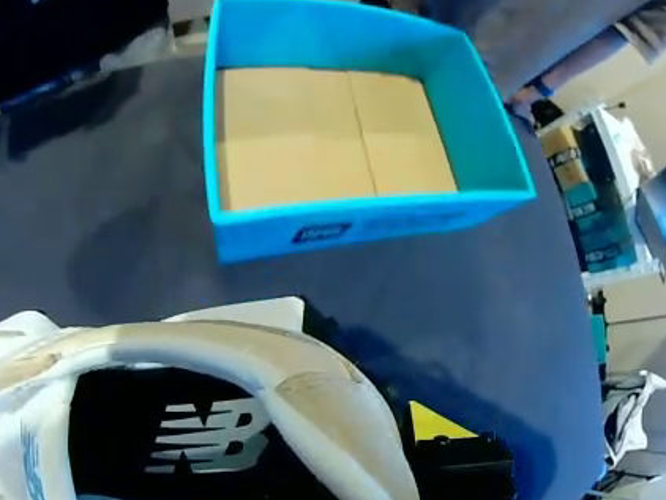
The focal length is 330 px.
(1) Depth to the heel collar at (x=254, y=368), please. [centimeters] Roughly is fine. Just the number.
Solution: 7
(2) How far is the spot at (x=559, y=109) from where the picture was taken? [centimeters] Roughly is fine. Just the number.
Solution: 181
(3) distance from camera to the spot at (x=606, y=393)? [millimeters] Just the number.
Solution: 1027
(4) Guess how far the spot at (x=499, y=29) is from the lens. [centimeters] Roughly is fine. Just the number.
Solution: 42
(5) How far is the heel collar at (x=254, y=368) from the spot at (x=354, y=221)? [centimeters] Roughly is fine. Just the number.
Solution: 26
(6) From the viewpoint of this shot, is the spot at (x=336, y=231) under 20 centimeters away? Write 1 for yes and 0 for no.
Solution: 0
